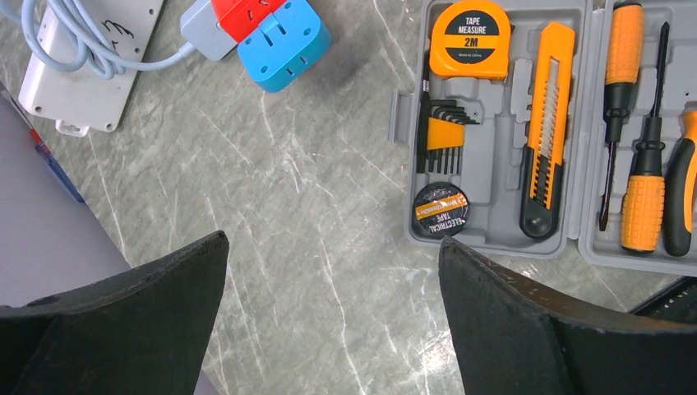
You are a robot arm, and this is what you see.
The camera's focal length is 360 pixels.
end effector approach offset of the light-blue moulded plug at (288,41)	16 cm
the long white power strip at (78,99) sideways correction	Left by 26 cm
the light-blue moulded plug at (288,41) lateral displacement from the gripper axis	Left by 4 cm
axial distance tip to the long white power strip at (78,99)	21 cm
